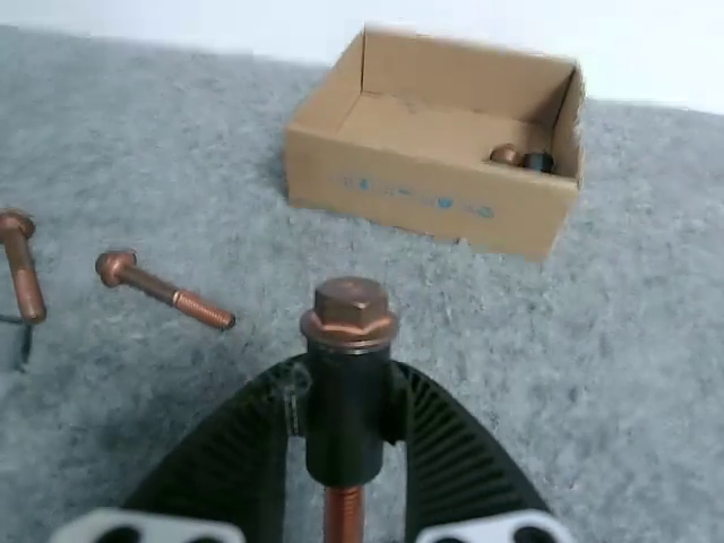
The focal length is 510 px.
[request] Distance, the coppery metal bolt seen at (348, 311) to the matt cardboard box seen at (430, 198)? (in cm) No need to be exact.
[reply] Measured point to point, the coppery metal bolt seen at (348, 311) and the matt cardboard box seen at (430, 198) are 17 cm apart.
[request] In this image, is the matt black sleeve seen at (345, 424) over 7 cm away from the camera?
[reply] yep
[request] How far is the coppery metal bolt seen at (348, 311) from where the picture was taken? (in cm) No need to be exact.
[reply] Seen from the camera, the coppery metal bolt seen at (348, 311) lies at a depth of 11 cm.
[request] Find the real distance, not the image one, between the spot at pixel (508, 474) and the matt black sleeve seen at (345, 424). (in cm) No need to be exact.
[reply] The distance from the spot at pixel (508, 474) to the matt black sleeve seen at (345, 424) is 4 cm.
